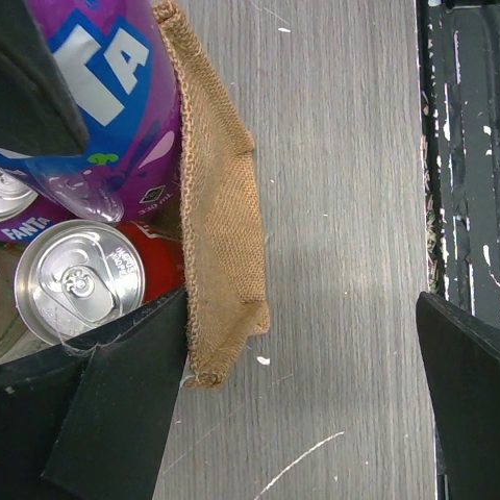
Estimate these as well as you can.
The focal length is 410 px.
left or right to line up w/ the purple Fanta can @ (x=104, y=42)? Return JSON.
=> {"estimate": "left"}
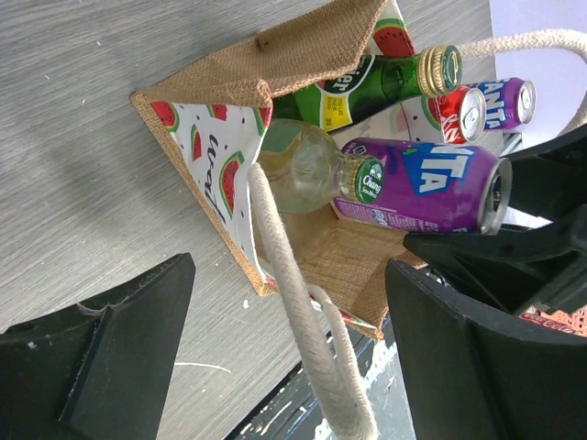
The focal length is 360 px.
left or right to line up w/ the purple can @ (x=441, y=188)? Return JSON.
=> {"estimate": "right"}
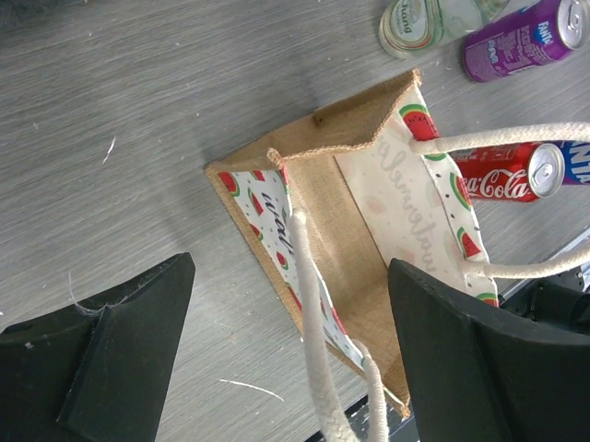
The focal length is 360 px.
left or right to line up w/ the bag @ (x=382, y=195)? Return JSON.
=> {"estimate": "right"}
